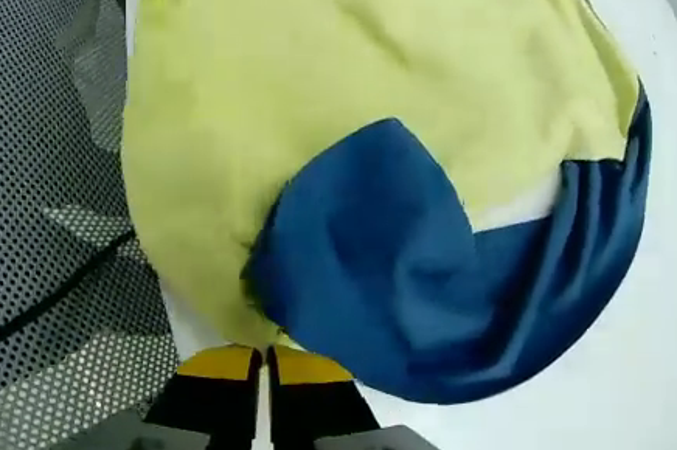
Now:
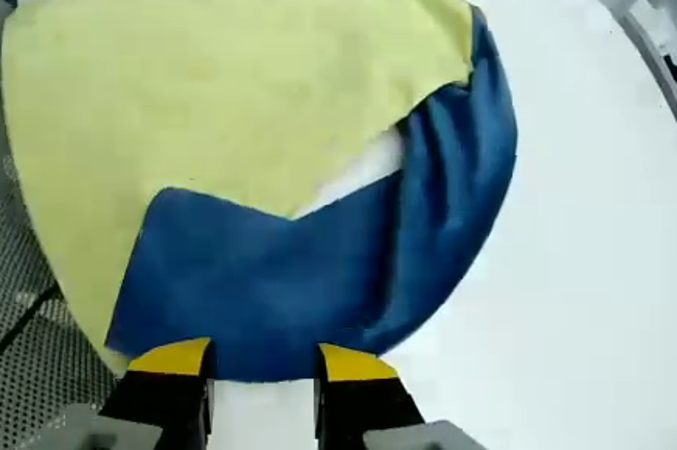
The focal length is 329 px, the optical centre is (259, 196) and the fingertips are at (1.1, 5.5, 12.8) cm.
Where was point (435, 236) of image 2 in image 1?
[554, 301]
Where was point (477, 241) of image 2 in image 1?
[585, 321]
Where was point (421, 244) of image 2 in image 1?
[543, 304]
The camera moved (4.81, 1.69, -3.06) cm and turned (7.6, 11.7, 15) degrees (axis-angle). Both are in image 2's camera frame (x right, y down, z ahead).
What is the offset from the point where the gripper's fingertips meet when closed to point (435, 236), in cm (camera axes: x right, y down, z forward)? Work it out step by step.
Same point in image 1: (554, 301)
Lens distortion: too large to triangulate
Depth by eye ~ 15.8 cm
Right of the camera ~ 9.5 cm
Down from the camera ~ 2.2 cm
Offset = (right, down, depth) - fingertips = (9.5, 2.2, 15.8) - (1.1, 5.5, 12.8) = (8.4, -3.3, 3.0) cm
Is that point where the fingertips would close? no
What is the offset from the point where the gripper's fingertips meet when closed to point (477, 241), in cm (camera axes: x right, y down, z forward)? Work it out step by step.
Same point in image 1: (585, 321)
Lens distortion: too large to triangulate
Depth by eye ~ 15.4 cm
Right of the camera ~ 12.2 cm
Down from the camera ~ 2.5 cm
Offset = (right, down, depth) - fingertips = (12.2, 2.5, 15.4) - (1.1, 5.5, 12.8) = (11.1, -3.0, 2.6) cm
Is that point where the fingertips would close? no
